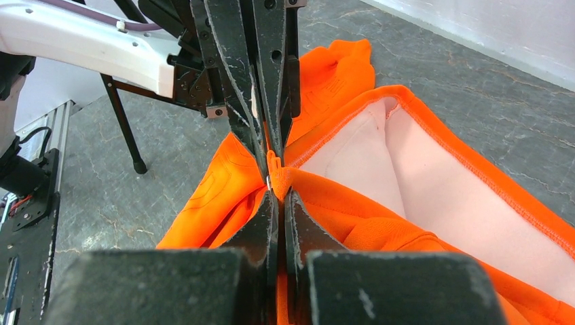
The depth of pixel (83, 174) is 56.1 cm.
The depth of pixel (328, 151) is 29.4 cm.
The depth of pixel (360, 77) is 42.4 cm.
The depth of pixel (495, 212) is 28.3 cm.
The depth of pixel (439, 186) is 31.8 cm.
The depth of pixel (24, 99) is 75.6 cm.
